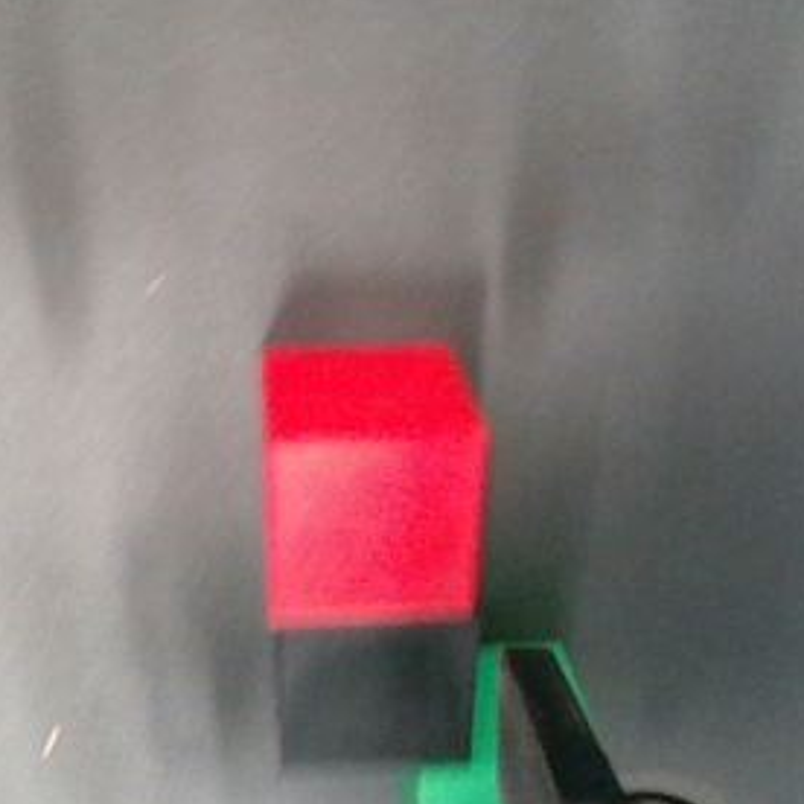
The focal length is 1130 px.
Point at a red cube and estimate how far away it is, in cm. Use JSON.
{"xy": [374, 435], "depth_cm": 17.4}
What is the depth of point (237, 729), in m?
0.243
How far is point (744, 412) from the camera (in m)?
0.220
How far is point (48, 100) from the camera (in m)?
0.193
